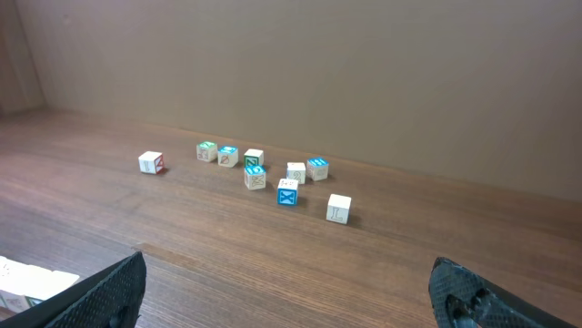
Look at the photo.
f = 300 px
From where this photo was taken, how far away is the whitish double block at (255, 173) in cm? Digits only.
49.2

The gripper must shift which way to line up with the pale cube at (296, 168), left or right?
right

Report fingertip-to-picture cube at (338, 204) range. Answer in cm. Digits only.
33.8

What left-right shift would put the TCP in line with the whitish double block at (255, 173) in cm? Digits only. Count left as positive.
5.6

If we only count the gripper's forward direction, how far is the pale cube at (296, 168) from the fingertips in cm? Digits only.
40.1

